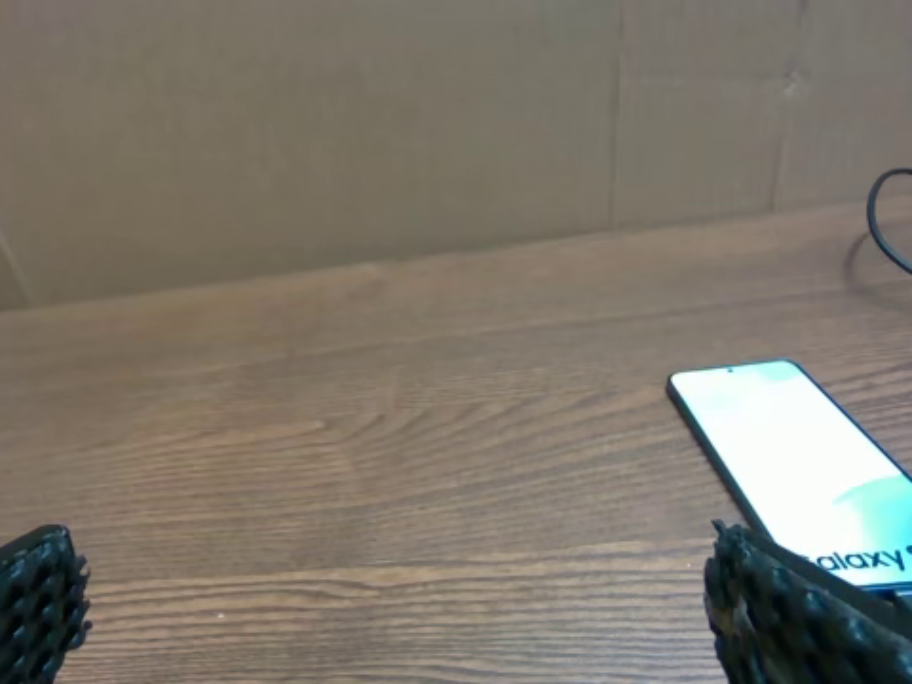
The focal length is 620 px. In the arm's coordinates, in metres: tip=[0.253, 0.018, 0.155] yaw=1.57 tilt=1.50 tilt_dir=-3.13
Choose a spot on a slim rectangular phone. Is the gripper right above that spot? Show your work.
Slim rectangular phone: at (825, 494)
Where the gripper would land: below the image
Error right in the image ≈ 0.186 m
Error up in the image ≈ 0.145 m
Image right, in the arm's axes = (cos(yaw), sin(yaw)) = (cos(1.57), sin(1.57)) = (0.001, 1.000)
Image up, in the arm's axes = (-sin(yaw), cos(yaw)) = (-1.000, 0.001)
Move = error right × image right + error up × image up = 0.186 × (0.001, 1.000) + 0.145 × (-1.000, 0.001) = (-0.145, 0.186) m
New position = tip + move = (0.253, 0.018) + (-0.145, 0.186) = (0.108, 0.204) m
Length of the move = √((-0.145)² + 0.186²) = 0.236 m
Lined up (within 0.02 m)? 0.236 ≥ 0.02, so no
